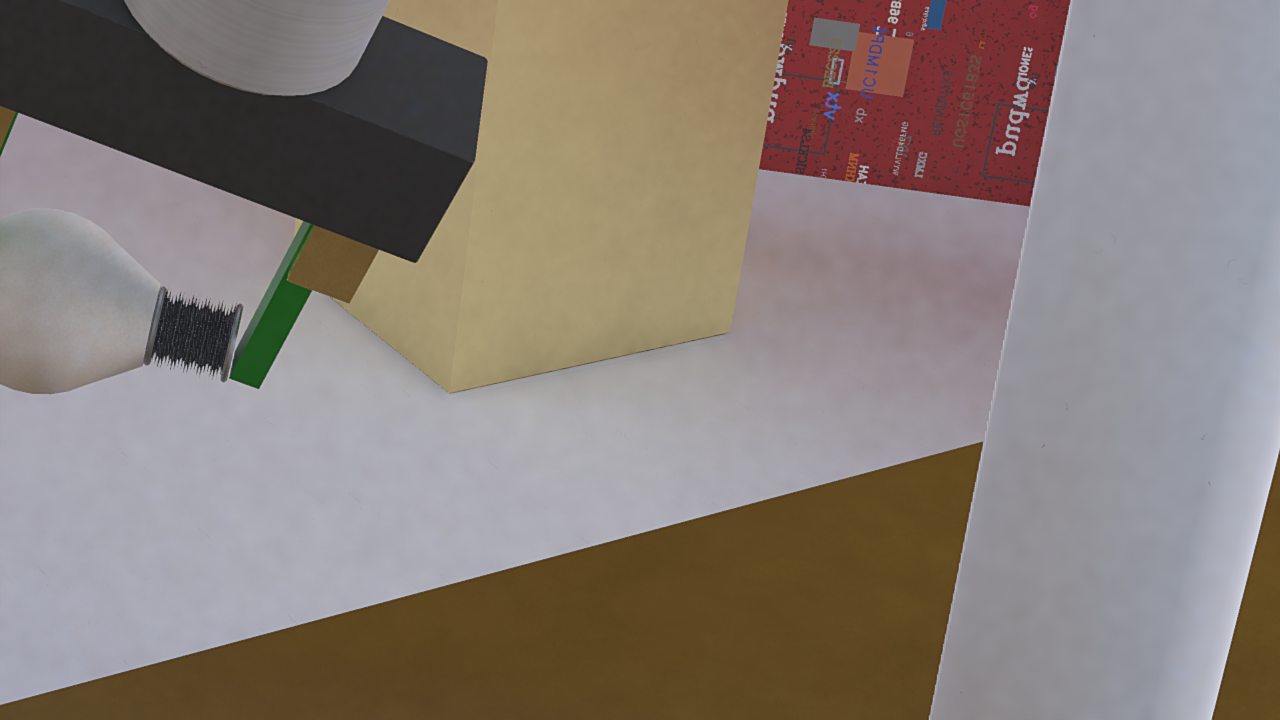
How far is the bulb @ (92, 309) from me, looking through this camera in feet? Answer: 2.6 feet
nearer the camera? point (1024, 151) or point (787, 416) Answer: Point (787, 416)
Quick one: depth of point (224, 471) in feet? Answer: 8.2 feet
